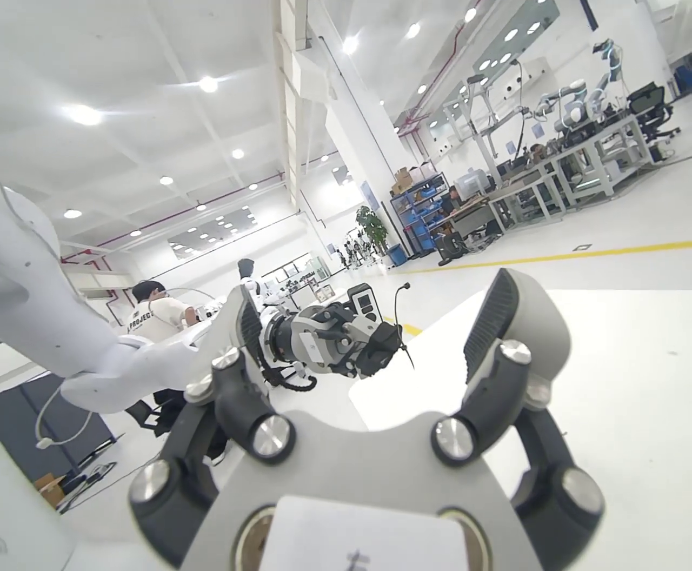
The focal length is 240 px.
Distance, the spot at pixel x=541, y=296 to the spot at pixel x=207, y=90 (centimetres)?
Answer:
663.0 centimetres
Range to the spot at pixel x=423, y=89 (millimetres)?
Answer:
6844 millimetres
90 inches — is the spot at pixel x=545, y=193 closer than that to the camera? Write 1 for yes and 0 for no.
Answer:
0
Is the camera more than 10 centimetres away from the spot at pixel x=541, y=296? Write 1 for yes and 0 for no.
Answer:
0
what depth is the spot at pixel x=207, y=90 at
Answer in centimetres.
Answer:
473.7 centimetres
